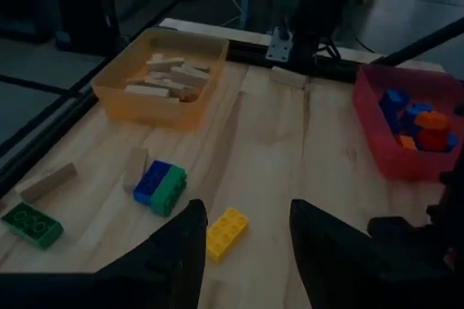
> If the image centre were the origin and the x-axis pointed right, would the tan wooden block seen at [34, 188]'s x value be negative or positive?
negative
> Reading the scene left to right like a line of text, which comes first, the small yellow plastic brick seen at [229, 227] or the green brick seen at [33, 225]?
the green brick
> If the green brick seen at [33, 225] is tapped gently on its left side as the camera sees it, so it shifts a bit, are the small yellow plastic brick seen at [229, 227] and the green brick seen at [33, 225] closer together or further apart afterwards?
closer together
